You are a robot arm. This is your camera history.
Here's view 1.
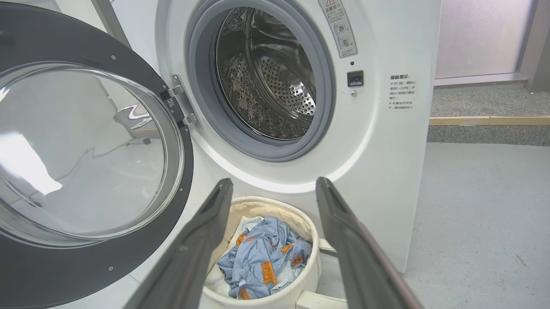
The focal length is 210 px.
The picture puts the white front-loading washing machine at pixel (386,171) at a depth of 350 mm.
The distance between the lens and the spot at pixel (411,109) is 280 mm.
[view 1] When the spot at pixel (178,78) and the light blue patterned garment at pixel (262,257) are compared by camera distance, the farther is the spot at pixel (178,78).
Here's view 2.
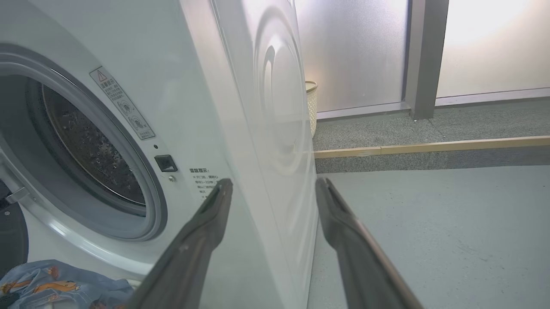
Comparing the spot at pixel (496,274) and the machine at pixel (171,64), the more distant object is the spot at pixel (496,274).
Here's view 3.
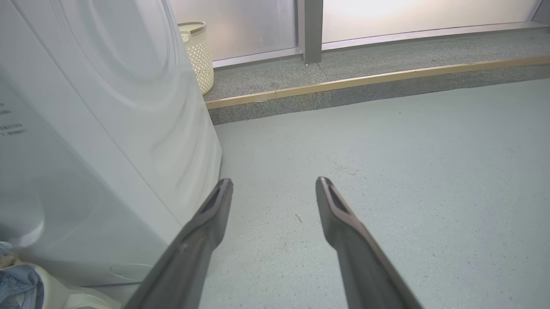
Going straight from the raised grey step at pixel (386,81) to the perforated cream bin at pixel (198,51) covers 791 mm.
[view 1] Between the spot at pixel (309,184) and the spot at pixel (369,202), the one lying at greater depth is the spot at pixel (309,184).
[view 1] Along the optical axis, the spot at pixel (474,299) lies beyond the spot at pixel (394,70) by 156 mm.
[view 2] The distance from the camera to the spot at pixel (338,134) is 1011 mm.
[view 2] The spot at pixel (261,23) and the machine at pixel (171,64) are 156 mm apart.
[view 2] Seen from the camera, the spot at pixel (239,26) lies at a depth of 212 mm.
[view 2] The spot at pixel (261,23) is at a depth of 266 mm.
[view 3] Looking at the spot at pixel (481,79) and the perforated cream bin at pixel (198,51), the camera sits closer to the perforated cream bin at pixel (198,51).
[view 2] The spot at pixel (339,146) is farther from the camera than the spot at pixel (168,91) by 744 mm.
